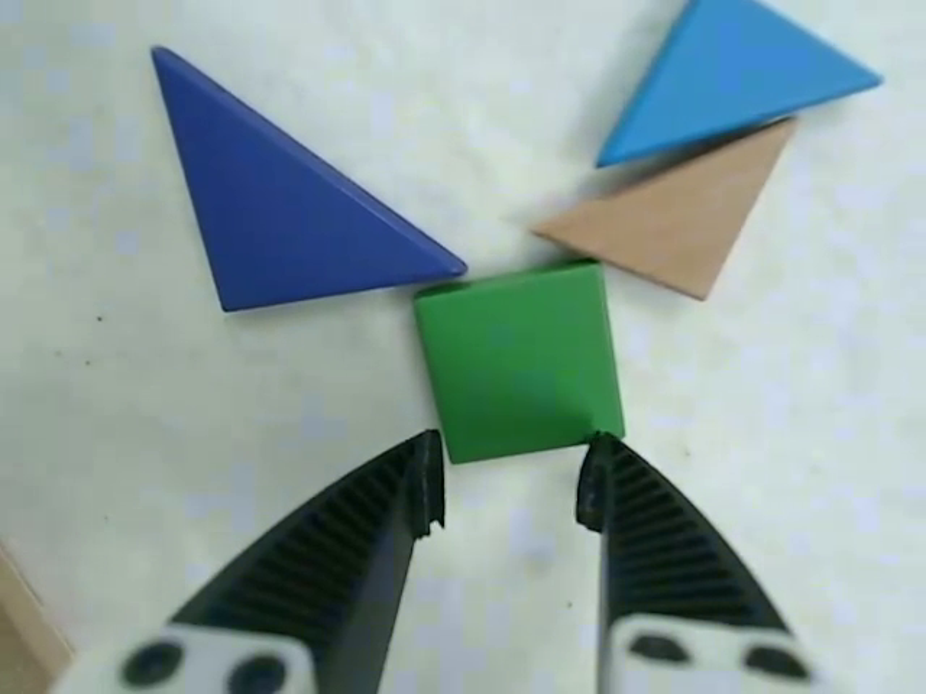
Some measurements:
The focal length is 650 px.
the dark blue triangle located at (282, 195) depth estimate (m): 0.116
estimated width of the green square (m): 0.035
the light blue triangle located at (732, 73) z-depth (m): 0.104
